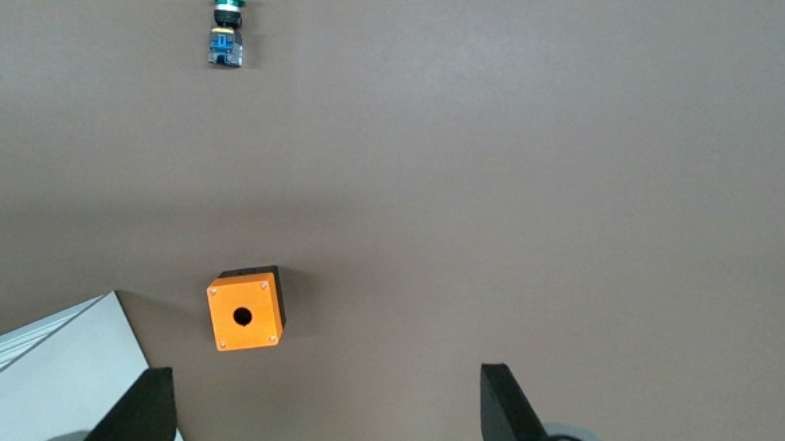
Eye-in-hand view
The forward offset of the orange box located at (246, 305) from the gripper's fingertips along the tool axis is 41.5 centimeters.
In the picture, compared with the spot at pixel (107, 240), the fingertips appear lower.
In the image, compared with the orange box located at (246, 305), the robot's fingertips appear lower.
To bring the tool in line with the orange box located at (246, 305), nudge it left.
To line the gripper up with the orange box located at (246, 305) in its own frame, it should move 11.6 centimeters left and 12.7 centimeters down.
